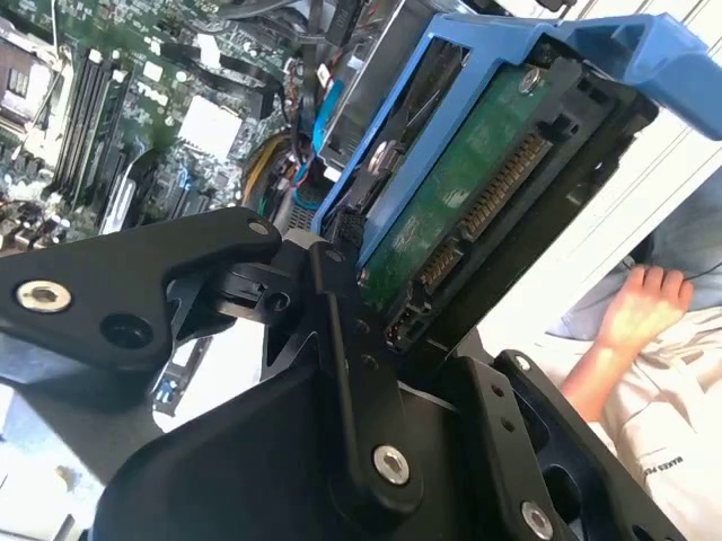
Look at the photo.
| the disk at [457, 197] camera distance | 10.3 cm. |
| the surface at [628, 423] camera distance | 67.3 cm. |
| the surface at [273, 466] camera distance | 6.3 cm. |
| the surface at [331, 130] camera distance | 28.6 cm. |
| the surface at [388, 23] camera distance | 24.7 cm. |
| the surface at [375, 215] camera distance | 14.0 cm. |
